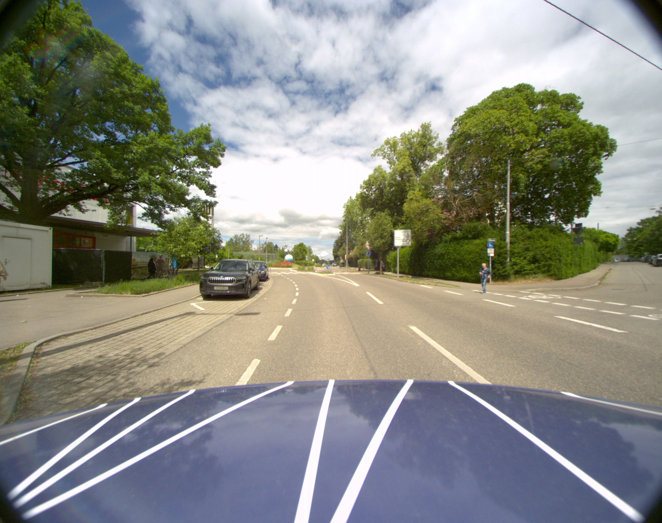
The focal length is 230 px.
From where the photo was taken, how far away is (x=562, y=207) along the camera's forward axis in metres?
17.3

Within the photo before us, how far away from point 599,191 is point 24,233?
33.4 m

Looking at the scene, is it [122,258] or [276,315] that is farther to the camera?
[122,258]

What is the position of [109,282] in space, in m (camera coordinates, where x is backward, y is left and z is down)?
(-13.38, 12.84, 1.05)

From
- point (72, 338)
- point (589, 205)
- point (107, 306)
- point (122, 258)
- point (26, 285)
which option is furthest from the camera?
point (589, 205)

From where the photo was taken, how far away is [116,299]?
8.97m

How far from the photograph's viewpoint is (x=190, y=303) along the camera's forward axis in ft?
29.7

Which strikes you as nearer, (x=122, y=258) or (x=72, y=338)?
(x=72, y=338)

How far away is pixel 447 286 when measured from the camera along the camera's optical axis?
14709mm

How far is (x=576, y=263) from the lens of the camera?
62.9 feet

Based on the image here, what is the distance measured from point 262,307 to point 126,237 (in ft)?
104

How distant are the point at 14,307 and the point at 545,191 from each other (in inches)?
1200

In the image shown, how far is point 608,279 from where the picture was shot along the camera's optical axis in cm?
1803

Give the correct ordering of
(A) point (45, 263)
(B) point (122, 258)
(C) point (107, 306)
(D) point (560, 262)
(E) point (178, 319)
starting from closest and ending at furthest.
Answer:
(E) point (178, 319)
(C) point (107, 306)
(A) point (45, 263)
(B) point (122, 258)
(D) point (560, 262)

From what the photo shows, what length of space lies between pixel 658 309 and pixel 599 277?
14.2 m

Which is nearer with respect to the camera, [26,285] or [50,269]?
[26,285]

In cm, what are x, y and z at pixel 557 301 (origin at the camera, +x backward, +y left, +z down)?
(-976, -944, 159)

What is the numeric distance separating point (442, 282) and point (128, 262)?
71.1 feet

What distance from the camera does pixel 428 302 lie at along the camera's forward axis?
9295mm

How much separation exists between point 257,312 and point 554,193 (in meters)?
23.8

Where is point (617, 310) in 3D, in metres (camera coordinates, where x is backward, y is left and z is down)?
(-8.04, -9.87, 1.59)

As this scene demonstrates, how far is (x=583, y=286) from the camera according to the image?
1338 cm

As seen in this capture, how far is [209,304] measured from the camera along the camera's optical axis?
9020mm
